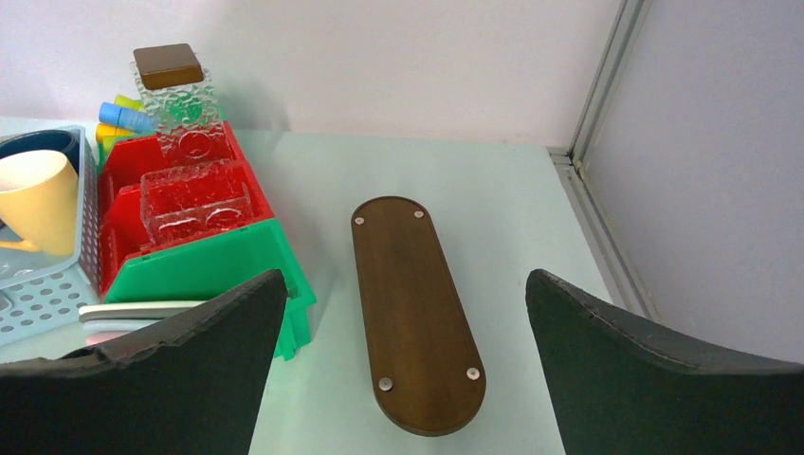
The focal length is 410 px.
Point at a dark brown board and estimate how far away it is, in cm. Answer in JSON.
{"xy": [423, 350], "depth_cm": 39.0}
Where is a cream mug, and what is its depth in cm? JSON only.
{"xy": [37, 172], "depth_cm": 45.2}
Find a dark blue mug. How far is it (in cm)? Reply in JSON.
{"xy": [48, 139], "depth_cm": 53.0}
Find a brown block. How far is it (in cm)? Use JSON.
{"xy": [169, 65], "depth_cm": 44.8}
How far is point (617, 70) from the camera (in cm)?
63.3
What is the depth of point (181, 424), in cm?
8.2
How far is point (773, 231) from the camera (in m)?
0.355
